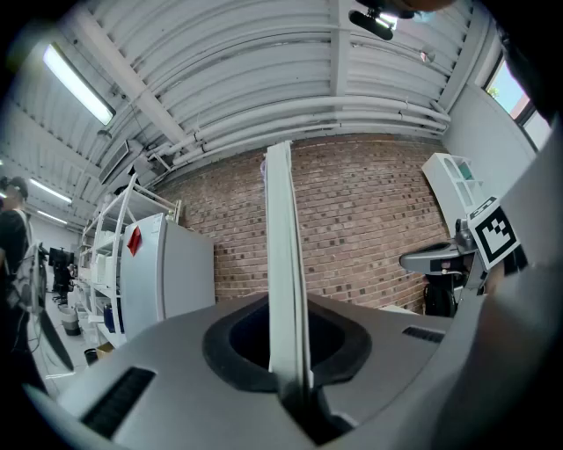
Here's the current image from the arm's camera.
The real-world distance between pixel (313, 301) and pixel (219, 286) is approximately 120 cm.
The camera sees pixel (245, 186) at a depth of 129 cm.
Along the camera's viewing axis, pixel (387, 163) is 110 cm out.
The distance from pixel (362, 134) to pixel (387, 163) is 52 cm.
